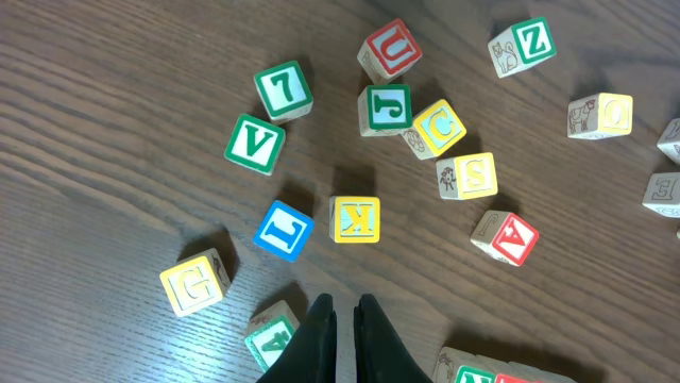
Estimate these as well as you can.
**Question:** How wide is the green-framed cube seen at (258,137) from the gripper's point of view? Answer in cm.
**Answer:** The green-framed cube seen at (258,137): about 3.1 cm.

**Question:** how far is it the green-framed cube seen at (258,137) to the block seen at (194,282)
Answer in cm.
**Answer:** My estimate is 9.7 cm.

